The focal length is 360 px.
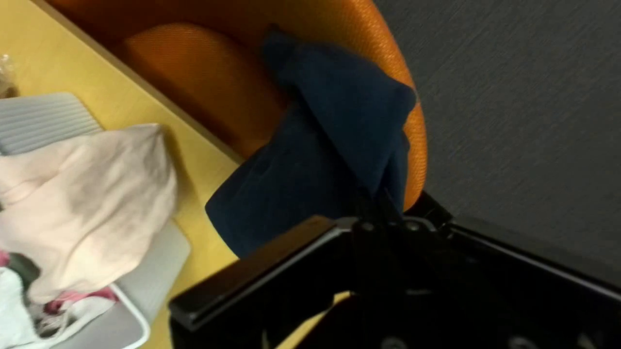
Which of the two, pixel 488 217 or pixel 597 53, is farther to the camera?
pixel 488 217

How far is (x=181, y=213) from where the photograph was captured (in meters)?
0.509

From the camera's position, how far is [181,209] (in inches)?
19.94

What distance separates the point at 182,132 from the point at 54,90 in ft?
0.540

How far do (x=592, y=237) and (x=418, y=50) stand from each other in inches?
39.00

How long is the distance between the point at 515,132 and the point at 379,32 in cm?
107.7

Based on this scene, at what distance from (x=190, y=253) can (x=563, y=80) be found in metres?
1.262

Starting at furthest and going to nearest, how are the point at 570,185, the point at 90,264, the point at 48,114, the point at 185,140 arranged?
the point at 570,185 > the point at 185,140 > the point at 48,114 > the point at 90,264

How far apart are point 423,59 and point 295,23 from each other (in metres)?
0.847

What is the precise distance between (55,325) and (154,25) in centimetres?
54.4

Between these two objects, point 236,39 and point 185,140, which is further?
point 236,39

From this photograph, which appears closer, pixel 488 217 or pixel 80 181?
pixel 80 181

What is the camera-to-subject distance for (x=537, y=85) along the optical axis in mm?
1176

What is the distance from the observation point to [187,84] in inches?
29.56

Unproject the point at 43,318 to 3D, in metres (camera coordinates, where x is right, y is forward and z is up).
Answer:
(-0.370, 0.492, -0.197)

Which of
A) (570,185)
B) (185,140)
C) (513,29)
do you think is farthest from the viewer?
(570,185)

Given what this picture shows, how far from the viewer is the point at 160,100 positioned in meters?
0.458

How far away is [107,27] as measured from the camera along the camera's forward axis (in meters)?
0.623

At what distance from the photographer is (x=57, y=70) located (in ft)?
1.449

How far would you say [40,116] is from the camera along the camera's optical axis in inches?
15.12

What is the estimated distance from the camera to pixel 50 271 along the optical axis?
0.320 metres

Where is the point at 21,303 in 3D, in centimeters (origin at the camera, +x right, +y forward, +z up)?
(-37.7, 46.3, -16.6)

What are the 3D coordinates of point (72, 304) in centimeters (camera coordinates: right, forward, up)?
(-34.7, 51.7, -18.7)
